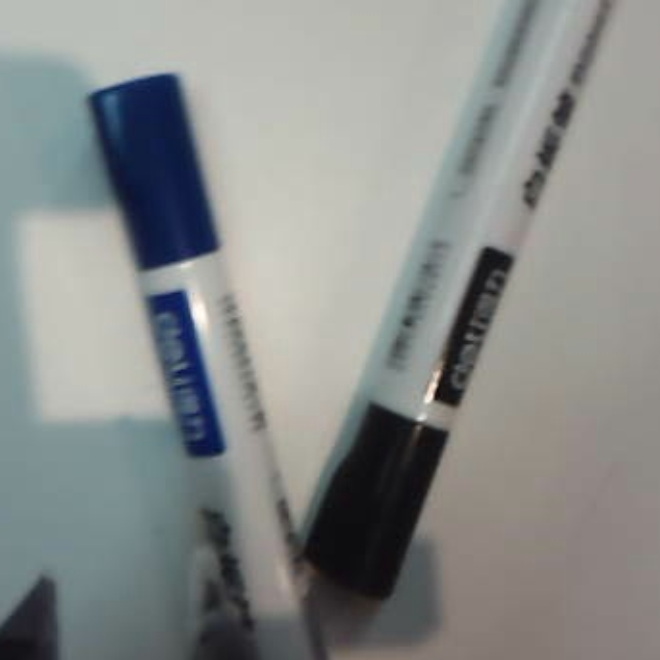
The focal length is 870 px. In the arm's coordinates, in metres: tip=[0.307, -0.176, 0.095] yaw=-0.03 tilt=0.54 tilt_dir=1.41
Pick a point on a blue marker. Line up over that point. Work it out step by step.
Blue marker: at (245, 526)
Going straight down, the gripper lands at: (133, 480)
Gap right in the picture ≈ 0.019 m
Gap up in the picture ≈ -0.005 m
Picture right, in the arm's axes = (cos(yaw), sin(yaw)) = (cos(-0.03), sin(-0.03)) = (1.000, -0.030)
Picture up, in the arm's axes = (-sin(yaw), cos(yaw)) = (0.030, 1.000)
Move = gap right · picture right + gap up · picture up = 0.019 · (1.000, -0.030) + (-0.005) · (0.030, 1.000) = (0.019, -0.006) m
Goal = tip + move = (0.307, -0.176) + (0.019, -0.006) = (0.326, -0.182) m
Length of the move = √(0.019² + (-0.006)²) = 0.01992 m
Lined up to begin with (within 0.02 m)? 0.01992 < 0.02, so yes
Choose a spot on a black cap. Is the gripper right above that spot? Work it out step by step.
Black cap: at (370, 510)
Going straight down, the gripper lands at: (133, 480)
Gap right in the picture ≈ 0.041 m
Gap up in the picture ≈ -0.003 m
Picture right, in the arm's axes = (cos(yaw), sin(yaw)) = (cos(-0.03), sin(-0.03)) = (1.000, -0.030)
Picture up, in the arm's axes = (-sin(yaw), cos(yaw)) = (0.030, 1.000)
Move = gap right · picture right + gap up · picture up = 0.041 · (1.000, -0.030) + (-0.003) · (0.030, 1.000) = (0.041, -0.004) m
Goal = tip + move = (0.307, -0.176) + (0.041, -0.004) = (0.348, -0.180) m
Length of the move = √(0.041² + (-0.004)²) = 0.041 m
Lined up (within 0.02 m)? 0.041 ≥ 0.02, so no
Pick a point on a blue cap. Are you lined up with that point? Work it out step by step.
Blue cap: at (139, 116)
Going straight down, the gripper lands at: (133, 480)
Gap right in the picture ≈ -0.001 m
Gap up in the picture ≈ 0.064 m
Picture right, in the arm's axes = (cos(yaw), sin(yaw)) = (cos(-0.03), sin(-0.03)) = (1.000, -0.030)
Picture up, in the arm's axes = (-sin(yaw), cos(yaw)) = (0.030, 1.000)
Move = gap right · picture right + gap up · picture up = -0.001 · (1.000, -0.030) + 0.064 · (0.030, 1.000) = (0.001, 0.064) m
Goal = tip + move = (0.307, -0.176) + (0.001, 0.064) = (0.308, -0.112) m
Length of the move = √(0.001² + 0.064²) = 0.064 m
Lined up (within 0.02 m)? 0.064 ≥ 0.02, so no
